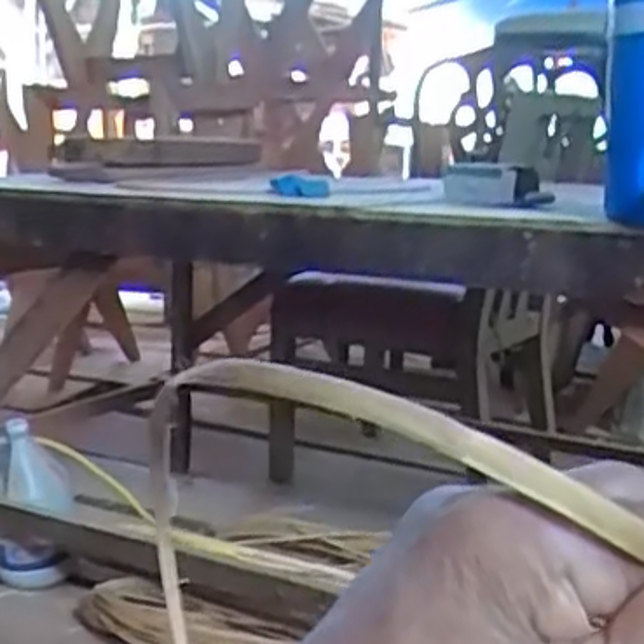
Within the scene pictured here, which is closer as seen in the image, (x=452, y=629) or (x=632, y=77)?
(x=452, y=629)

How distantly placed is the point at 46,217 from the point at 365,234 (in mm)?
512

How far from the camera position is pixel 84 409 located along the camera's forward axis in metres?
2.461

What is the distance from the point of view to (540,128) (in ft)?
7.500

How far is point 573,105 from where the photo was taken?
2222 millimetres

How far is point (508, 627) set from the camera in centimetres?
18.9

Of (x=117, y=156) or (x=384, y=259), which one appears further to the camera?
(x=117, y=156)

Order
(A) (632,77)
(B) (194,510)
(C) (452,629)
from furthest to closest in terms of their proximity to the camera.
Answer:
(B) (194,510)
(A) (632,77)
(C) (452,629)

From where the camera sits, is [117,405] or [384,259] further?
[117,405]

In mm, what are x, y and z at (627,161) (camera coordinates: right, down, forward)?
(350, -184, 1213)

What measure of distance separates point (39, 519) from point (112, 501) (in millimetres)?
411

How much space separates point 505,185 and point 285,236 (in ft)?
1.108

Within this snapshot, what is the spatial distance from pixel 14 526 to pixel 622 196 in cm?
125.5

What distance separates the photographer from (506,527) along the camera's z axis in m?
0.196

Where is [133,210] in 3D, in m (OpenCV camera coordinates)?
(-0.275, -0.163, 1.535)

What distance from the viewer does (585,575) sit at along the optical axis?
197 mm

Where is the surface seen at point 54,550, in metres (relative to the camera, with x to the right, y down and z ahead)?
(-0.492, 0.421, 1.915)

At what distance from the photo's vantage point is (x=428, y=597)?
7.67 inches

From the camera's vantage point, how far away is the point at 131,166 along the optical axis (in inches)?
78.13

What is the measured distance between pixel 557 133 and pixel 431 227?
105.0 cm

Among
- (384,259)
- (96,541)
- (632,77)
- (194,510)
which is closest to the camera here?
(632,77)

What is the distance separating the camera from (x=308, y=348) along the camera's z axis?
2.743m

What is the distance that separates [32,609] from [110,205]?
2.783 ft
